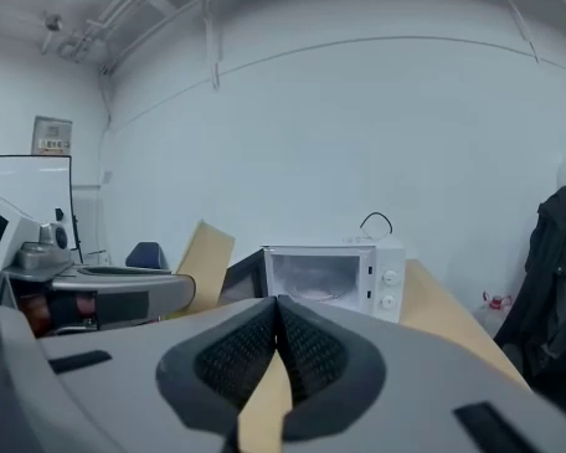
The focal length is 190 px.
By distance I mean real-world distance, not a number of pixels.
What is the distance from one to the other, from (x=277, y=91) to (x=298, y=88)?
0.136 m

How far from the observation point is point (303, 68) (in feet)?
2.992

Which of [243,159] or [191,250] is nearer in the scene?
[191,250]

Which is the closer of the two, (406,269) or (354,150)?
(406,269)

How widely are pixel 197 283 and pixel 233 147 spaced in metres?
1.156

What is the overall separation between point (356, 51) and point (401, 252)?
1172 mm

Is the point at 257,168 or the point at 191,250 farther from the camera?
the point at 257,168

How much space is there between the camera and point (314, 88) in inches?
36.32

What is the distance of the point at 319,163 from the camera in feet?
3.290

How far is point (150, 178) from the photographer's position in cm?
142.0

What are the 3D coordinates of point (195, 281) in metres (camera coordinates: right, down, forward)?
(-0.078, 0.050, 0.159)

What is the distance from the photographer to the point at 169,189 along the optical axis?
1366 millimetres

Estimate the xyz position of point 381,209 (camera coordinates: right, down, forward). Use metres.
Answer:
(0.538, -0.085, 0.954)

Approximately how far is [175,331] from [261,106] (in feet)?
4.130

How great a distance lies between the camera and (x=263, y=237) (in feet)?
3.891

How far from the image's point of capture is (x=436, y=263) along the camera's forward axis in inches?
35.82

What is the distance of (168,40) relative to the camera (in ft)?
3.734

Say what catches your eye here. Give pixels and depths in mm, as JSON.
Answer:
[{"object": "microwave", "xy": [336, 274], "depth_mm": 685}]
